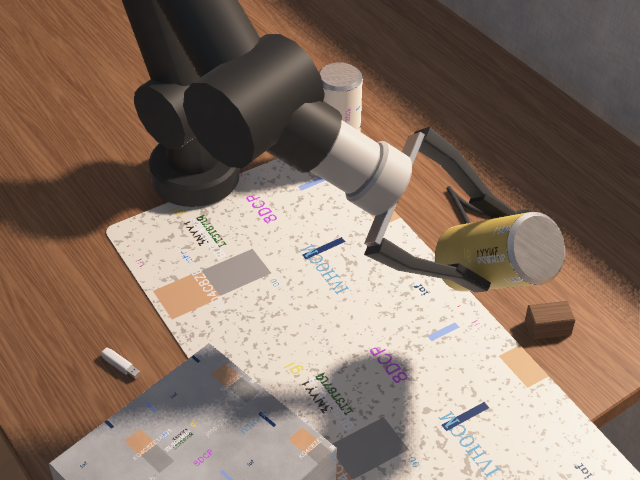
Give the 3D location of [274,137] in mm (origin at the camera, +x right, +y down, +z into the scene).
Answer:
(-38, -85, 897)

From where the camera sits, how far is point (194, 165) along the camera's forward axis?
4.154 ft

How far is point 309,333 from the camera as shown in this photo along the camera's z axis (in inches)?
45.50

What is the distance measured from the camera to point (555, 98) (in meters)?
1.433

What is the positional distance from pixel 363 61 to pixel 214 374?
60.9 centimetres

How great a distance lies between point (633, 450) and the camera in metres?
1.716

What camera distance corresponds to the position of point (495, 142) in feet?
4.502

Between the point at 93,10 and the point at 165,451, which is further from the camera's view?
the point at 93,10

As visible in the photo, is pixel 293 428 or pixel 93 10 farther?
pixel 93 10

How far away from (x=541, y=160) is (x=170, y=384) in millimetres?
577

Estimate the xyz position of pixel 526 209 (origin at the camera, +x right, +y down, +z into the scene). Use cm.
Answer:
(24.3, -3.6, 127.9)

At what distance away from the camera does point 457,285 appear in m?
1.051

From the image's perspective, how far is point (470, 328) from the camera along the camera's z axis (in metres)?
1.161

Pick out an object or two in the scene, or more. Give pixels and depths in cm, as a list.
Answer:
- block (549, 320): 113.5 cm
- plug (120, 363): 111.6 cm

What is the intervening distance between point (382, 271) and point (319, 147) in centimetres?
33.2

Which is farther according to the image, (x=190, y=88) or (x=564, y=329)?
(x=564, y=329)

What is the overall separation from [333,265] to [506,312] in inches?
7.84

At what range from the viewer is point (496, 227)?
3.232 feet
